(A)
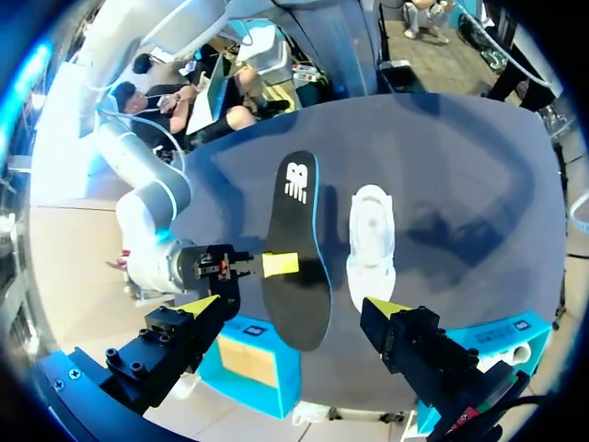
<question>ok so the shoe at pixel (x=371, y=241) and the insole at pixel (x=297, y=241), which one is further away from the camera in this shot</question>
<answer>the shoe</answer>
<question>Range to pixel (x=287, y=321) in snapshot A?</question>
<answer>approximately 221 mm</answer>
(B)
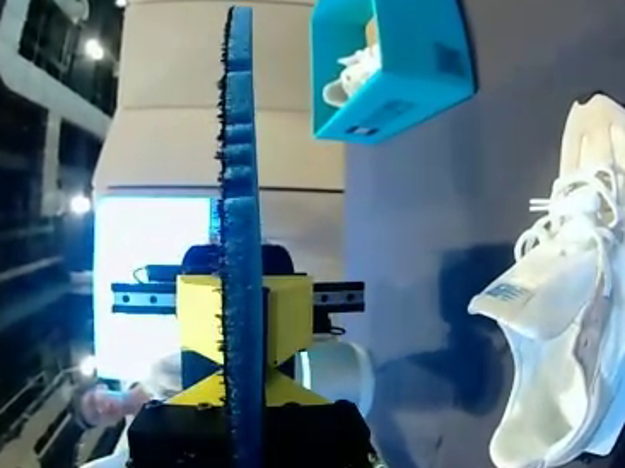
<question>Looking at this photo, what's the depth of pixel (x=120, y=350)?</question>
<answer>approximately 1718 mm</answer>
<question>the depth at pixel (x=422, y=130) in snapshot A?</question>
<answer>approximately 372 mm</answer>
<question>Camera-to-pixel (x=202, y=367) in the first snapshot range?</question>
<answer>approximately 539 mm</answer>
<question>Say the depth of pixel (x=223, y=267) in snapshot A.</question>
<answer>approximately 237 mm</answer>
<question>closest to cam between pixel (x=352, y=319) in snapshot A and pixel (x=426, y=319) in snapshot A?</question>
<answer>pixel (x=426, y=319) in snapshot A</answer>
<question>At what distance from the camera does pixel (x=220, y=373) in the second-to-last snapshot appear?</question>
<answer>approximately 587 mm</answer>
